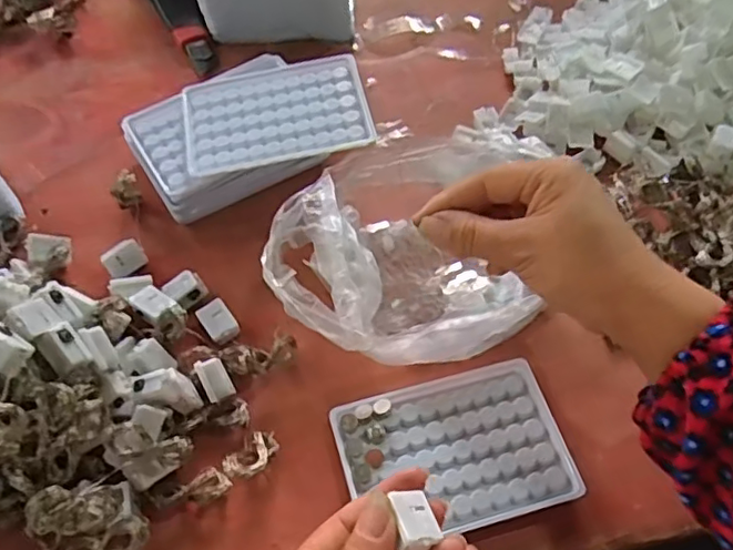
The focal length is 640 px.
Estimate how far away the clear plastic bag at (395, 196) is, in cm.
43.4
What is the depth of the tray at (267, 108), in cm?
46.1
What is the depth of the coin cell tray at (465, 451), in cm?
38.4
